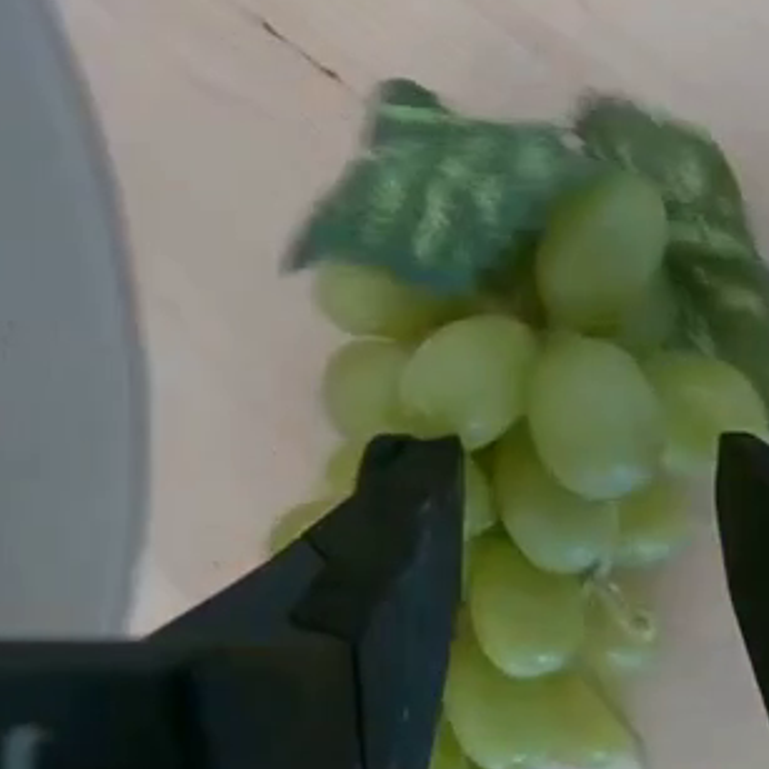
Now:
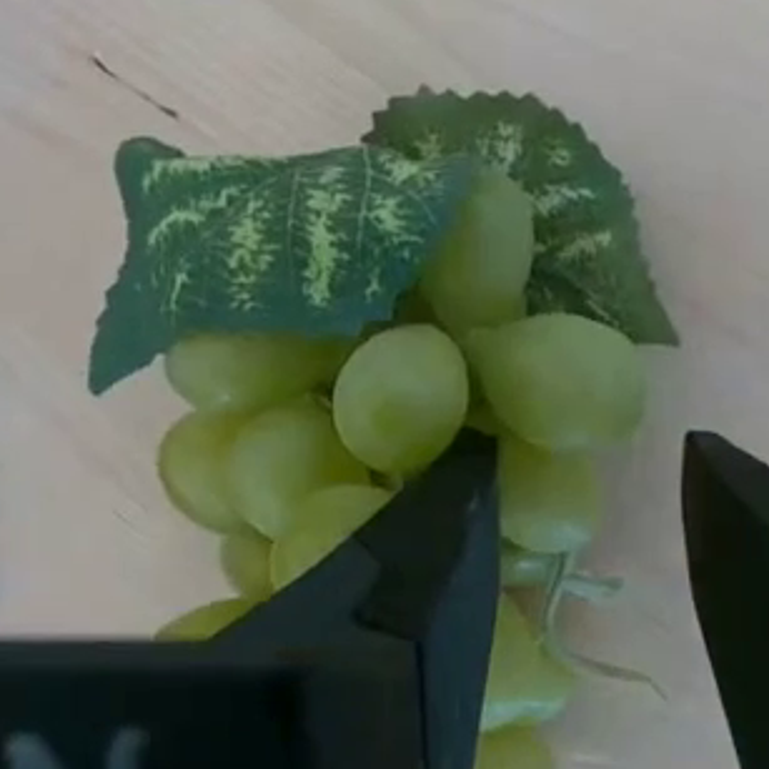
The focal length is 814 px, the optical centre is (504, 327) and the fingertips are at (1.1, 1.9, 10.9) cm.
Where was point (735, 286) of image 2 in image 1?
out of view
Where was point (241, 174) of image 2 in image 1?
[431, 130]
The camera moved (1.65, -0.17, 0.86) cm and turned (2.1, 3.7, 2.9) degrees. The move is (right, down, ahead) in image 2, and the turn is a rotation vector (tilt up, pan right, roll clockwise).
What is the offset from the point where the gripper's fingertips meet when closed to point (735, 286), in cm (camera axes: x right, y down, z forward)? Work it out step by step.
In image 1: out of view, so can't triangulate
Estimated depth ≈ 13.5 cm
Right of the camera = (x - centre x) × depth / focal length = (735 - 504) × 13.5 / 814 = 3.8 cm
Down from the camera = (y - centre y) × depth / focal length = (286 - 327) × 13.5 / 814 = -0.7 cm
Offset = (right, down, depth) - fingertips = (3.8, -0.7, 13.5) - (1.1, 1.9, 10.9) = (2.7, -2.6, 2.6) cm
Would the fingertips close on that exact spot? no
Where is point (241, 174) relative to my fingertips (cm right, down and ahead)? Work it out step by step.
In image 1: (431, 130)
Lens distortion: small
Without the rotation = (431, 130) rotated by (-2.1, -3.7, -2.9) degrees = (369, 165)
Disparity in x = 369 - 241 = 128 px
Pixels from centre = 369 - 504 = -135 px
Depth = (focal length × move right - pixels from centre × move ahead) / disparity = (814 × 1.65 - (-135) × 0.86) / 128 = (1343.1 - (-116.1)) / 128 = 1459.2 / 128 = 11.4 cm
Right of the camera = (x - centre x) × depth / focal length = (241 - 504) × 11.4 / 814 = -3.7 cm
Down from the camera = (y - centre y) × depth / focal length = (174 - 327) × 11.4 / 814 = -2.1 cm
Offset = (right, down, depth) - fingertips = (-3.7, -2.1, 11.4) - (1.1, 1.9, 10.9) = (-4.8, -4.0, 0.5) cm
Would the fingertips close on that exact spot? no
